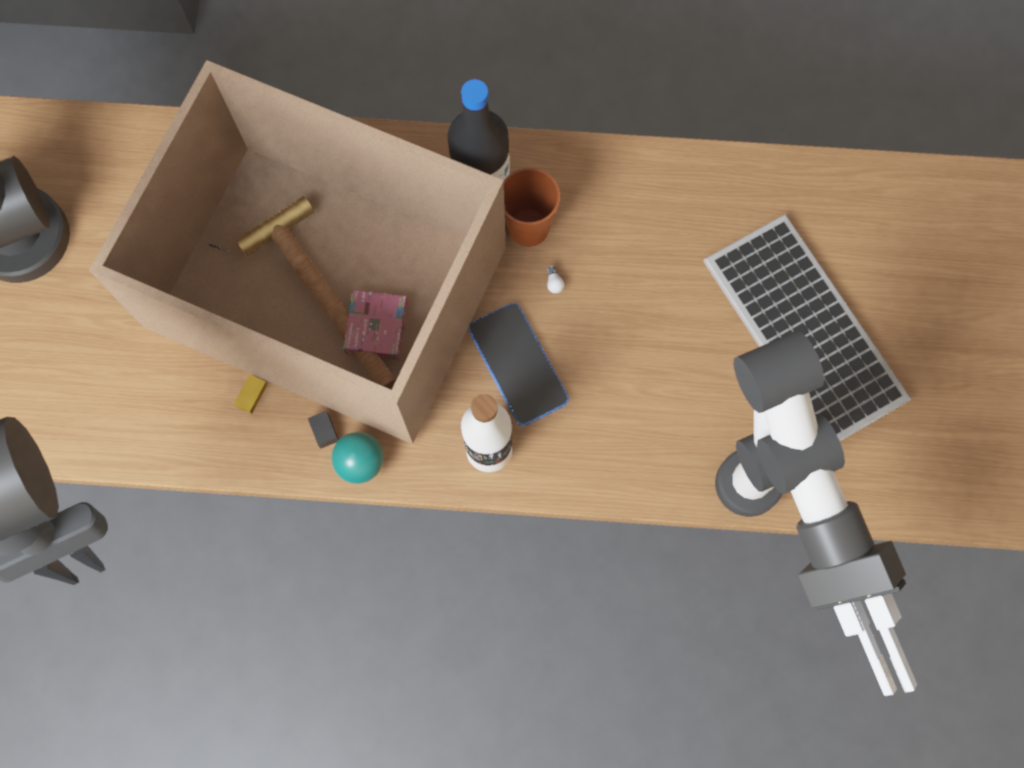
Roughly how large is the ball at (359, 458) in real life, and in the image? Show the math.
Physical span ≈ 6.5 cm
Edges: (331, 458), (383, 458)
Span in the image = 383 - 331 = 52 px
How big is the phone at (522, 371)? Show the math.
Physical span ≈ 15.9 cm
Edges: (491, 312), (545, 415)
Span in the image = sqrt((545 - 491)^2 + (415 - 312)^2) = 116 px
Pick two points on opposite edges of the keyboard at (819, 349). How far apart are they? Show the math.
Physical span ≈ 29.9 cm
Edges: (743, 237), (869, 423)
Span in the image = sqrt((869 - 743)^2 + (423 - 237)^2) = 225 px
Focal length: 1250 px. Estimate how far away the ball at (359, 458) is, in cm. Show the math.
Depth = focal length * physical span / span in the image = 1250 * 6.5 / 52 = 156.2 cm
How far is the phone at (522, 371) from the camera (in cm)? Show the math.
Depth = focal length * physical span / span in the image = 1250 * 15.9 / 116 = 171.3 cm
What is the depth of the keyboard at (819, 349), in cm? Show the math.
Depth = focal length * physical span / span in the image = 1250 * 29.9 / 225 = 166.1 cm
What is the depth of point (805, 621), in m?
2.322
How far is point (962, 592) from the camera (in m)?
2.333
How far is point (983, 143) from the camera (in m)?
2.569
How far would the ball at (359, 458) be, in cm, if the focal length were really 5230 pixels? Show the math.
Depth = focal length * physical span / span in the image = 5230 * 6.5 / 52 = 653.8 cm
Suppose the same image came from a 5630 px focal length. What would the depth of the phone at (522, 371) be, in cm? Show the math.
Depth = focal length * physical span / span in the image = 5630 * 15.9 / 116 = 771.7 cm
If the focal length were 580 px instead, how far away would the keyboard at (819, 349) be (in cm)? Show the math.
Depth = focal length * physical span / span in the image = 580 * 29.9 / 225 = 77.1 cm
